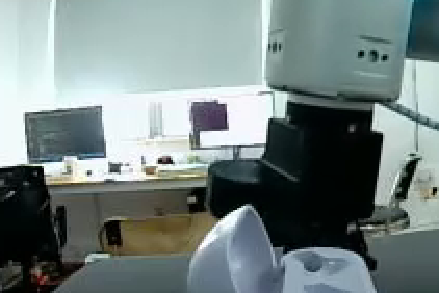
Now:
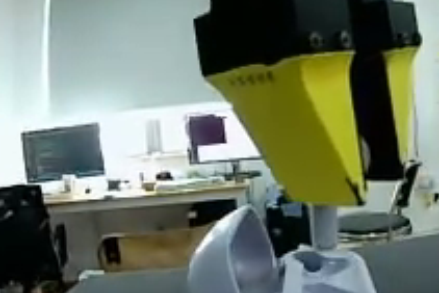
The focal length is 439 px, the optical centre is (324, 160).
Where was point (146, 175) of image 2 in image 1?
[147, 159]
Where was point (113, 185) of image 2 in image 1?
[114, 168]
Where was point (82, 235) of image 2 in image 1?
[82, 217]
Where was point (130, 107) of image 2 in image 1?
[133, 90]
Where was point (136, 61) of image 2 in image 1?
[141, 45]
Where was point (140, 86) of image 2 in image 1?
[144, 70]
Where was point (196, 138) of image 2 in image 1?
[199, 123]
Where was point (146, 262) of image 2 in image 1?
[147, 247]
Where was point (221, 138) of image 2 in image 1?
[223, 124]
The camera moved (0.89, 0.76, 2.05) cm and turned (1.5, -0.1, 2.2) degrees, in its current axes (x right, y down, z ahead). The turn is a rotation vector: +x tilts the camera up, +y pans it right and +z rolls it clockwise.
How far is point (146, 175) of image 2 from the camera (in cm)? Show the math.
Match in image 1: (147, 159)
Lens distortion: too large to triangulate
Estimated depth: about 253.6 cm
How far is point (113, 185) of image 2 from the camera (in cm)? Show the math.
Match in image 1: (114, 168)
Lens distortion: too large to triangulate
Estimated depth: about 233.5 cm
